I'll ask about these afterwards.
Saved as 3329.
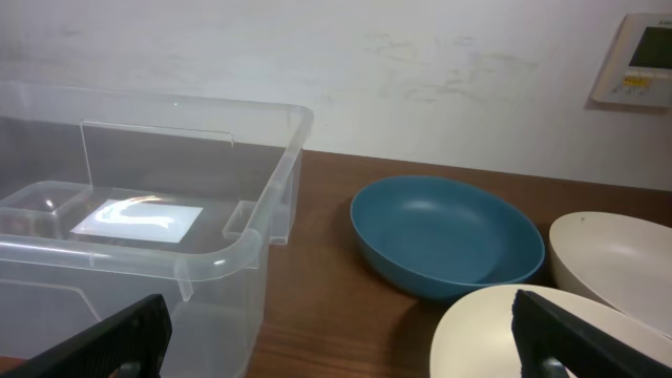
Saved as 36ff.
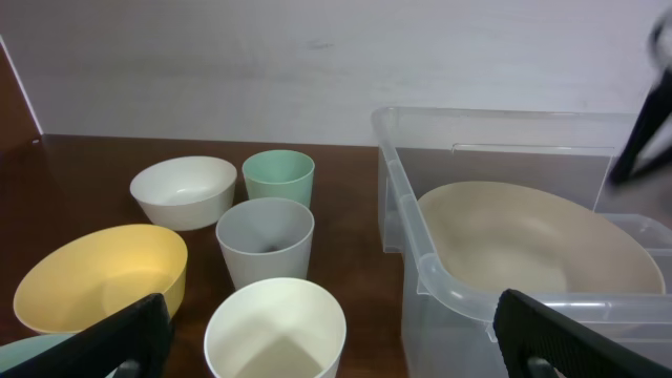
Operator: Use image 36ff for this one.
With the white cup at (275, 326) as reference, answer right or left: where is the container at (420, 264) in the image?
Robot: Right
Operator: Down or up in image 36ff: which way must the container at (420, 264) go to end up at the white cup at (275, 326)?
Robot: Down
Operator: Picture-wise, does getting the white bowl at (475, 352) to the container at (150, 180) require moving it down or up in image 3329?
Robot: Up
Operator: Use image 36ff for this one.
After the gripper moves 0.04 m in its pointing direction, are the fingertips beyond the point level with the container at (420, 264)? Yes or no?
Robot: No
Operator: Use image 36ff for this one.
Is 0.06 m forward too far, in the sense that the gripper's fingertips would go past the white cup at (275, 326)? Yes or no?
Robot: No
